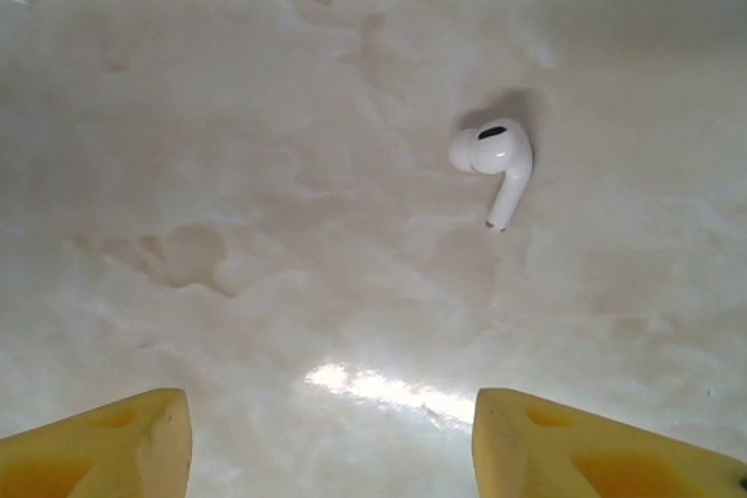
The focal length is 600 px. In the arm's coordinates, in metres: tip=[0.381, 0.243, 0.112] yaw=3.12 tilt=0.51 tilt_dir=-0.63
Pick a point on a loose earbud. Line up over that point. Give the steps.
Loose earbud: pixel (495, 164)
Spot straight below the gripper: (466, 255)
Offset right in the image ~ 0.009 m
Offset up in the image ~ 0.030 m
Image right, in the arm's axes = (cos(yaw), sin(yaw)) = (cos(3.12), sin(3.12)) = (-1.000, 0.022)
Image up, in the arm's axes = (-sin(yaw), cos(yaw)) = (-0.022, -1.000)
Move = offset right * image right + offset up * image up = 0.009 * (-1.000, 0.022) + 0.030 * (-0.022, -1.000) = (-0.010, -0.030) m
New position = tip + move = (0.381, 0.243) + (-0.010, -0.030) = (0.371, 0.213) m
Length of the move = sqrt((-0.010)**2 + (-0.030)**2) = 0.032 m
Already lined up (within 0.02 m)? 0.032 >= 0.02, so no
